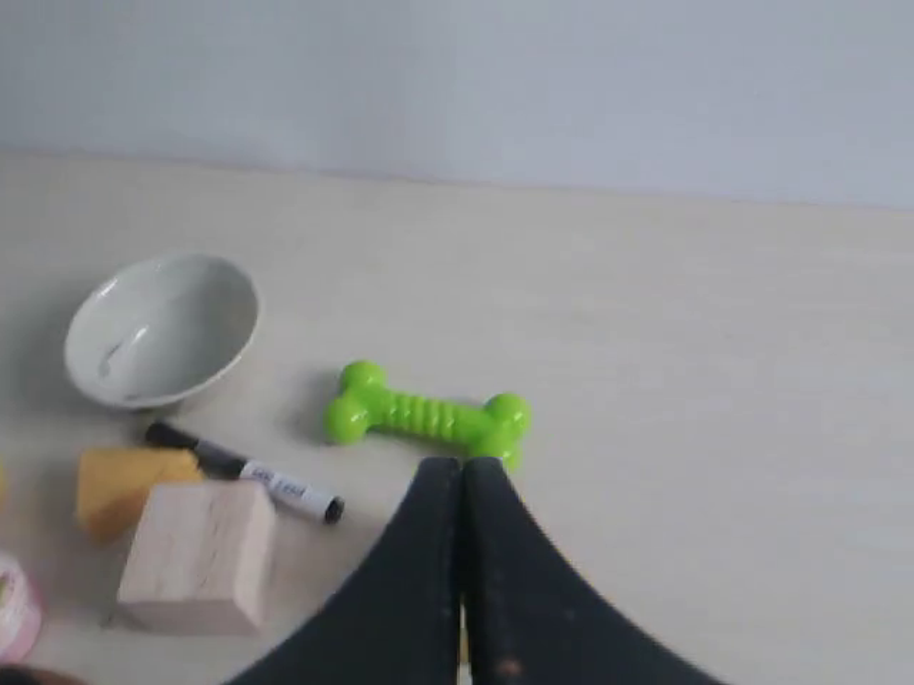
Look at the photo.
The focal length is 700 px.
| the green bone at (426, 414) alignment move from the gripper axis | 17mm left, then 149mm down |
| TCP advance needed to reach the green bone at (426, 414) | 307mm |
